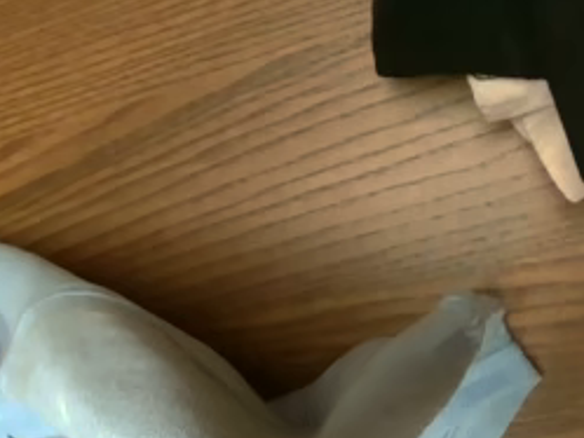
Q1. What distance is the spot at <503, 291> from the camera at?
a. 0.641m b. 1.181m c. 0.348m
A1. c

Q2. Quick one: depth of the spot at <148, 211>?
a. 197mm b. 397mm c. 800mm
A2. b

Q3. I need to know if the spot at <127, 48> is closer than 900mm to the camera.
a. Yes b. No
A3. a

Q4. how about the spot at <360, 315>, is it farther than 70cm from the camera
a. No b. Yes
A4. a

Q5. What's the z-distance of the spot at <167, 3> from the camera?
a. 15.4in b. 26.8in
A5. a

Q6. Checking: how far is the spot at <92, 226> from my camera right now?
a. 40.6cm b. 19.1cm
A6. a

